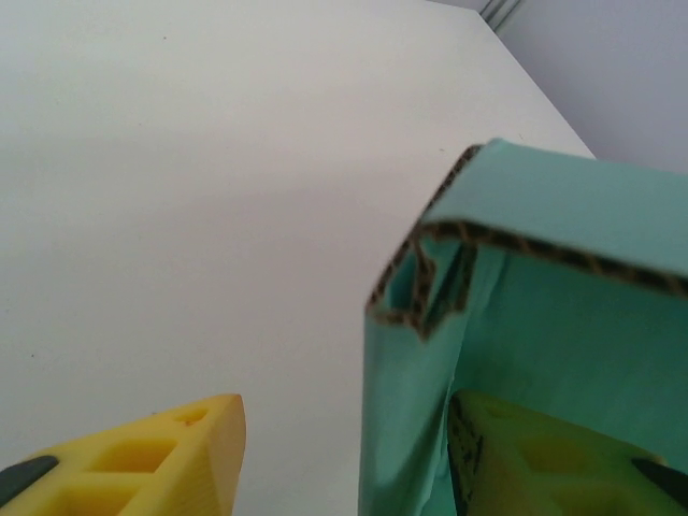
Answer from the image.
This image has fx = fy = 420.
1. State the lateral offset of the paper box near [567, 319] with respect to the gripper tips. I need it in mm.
Should be 44 mm to the right.
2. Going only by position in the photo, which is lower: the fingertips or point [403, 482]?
Point [403, 482] is lower in the photo.
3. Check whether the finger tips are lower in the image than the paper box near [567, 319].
Yes.
